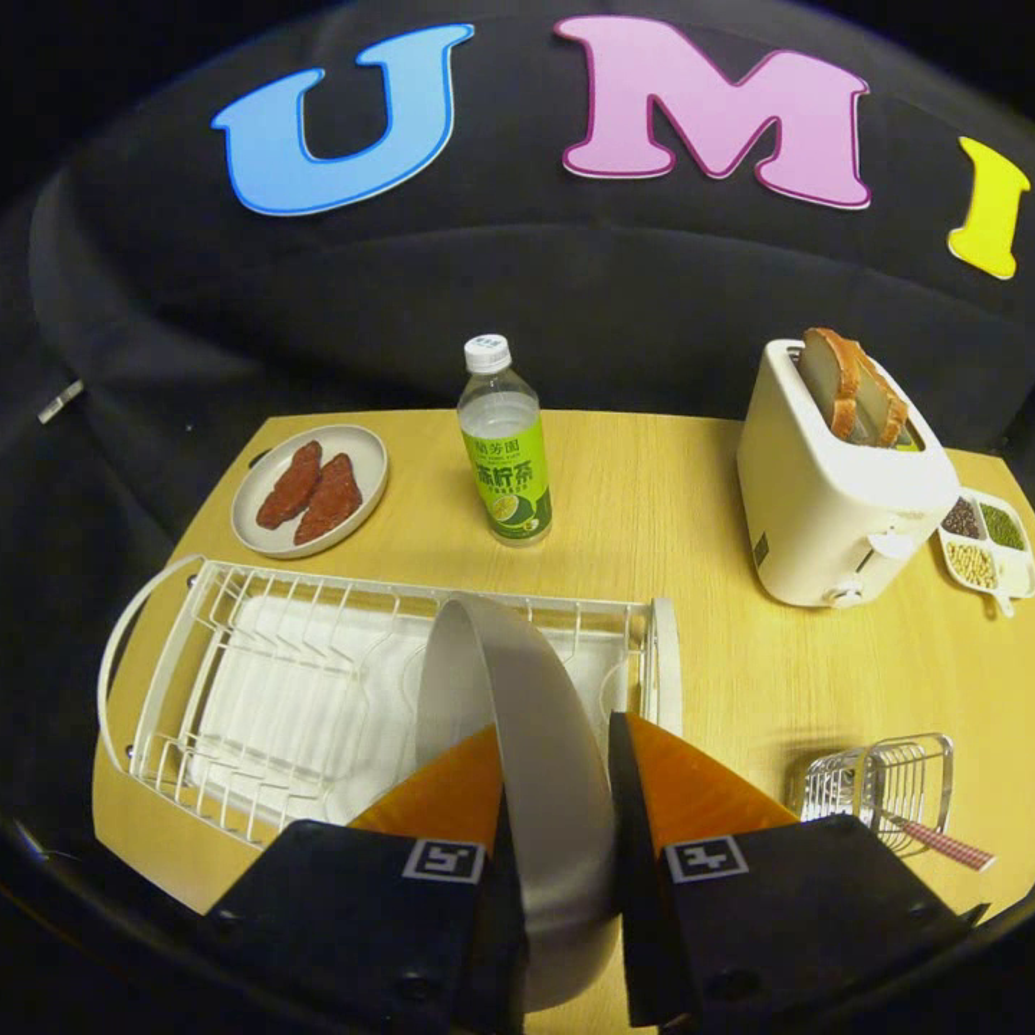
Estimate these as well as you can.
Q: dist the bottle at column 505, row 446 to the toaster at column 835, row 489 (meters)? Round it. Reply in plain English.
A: Around 0.22 meters, point to point.
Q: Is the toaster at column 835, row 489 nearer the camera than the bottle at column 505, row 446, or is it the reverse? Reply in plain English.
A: The toaster is closer to the camera.
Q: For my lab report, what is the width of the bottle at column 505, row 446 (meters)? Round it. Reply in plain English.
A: I'd say 0.06 meters.
